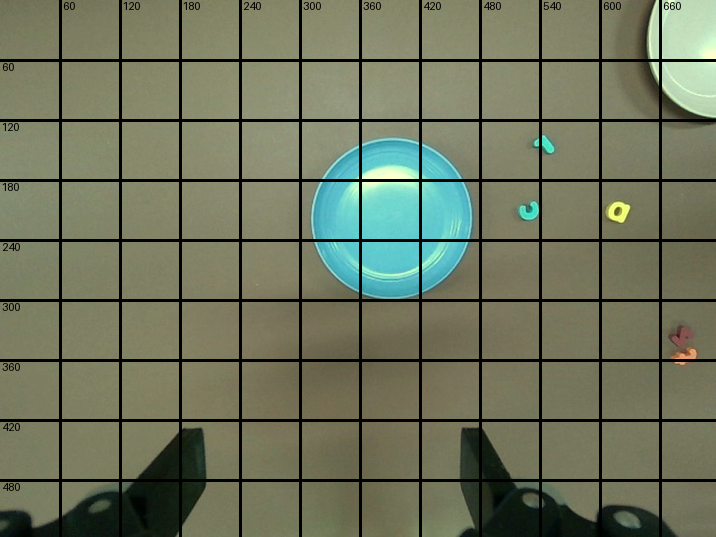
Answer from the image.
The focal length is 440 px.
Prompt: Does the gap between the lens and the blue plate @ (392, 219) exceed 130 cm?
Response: no

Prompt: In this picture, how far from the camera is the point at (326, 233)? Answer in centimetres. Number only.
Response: 54.1

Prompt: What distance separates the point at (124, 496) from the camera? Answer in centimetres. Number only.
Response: 10.8

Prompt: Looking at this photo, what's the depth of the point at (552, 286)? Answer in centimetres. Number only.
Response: 57.1

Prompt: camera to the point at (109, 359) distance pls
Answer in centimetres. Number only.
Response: 59.2

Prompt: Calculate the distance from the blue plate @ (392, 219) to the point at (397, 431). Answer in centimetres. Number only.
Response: 29.7

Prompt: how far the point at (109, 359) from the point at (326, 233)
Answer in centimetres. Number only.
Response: 35.1

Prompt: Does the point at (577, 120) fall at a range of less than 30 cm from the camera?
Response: no

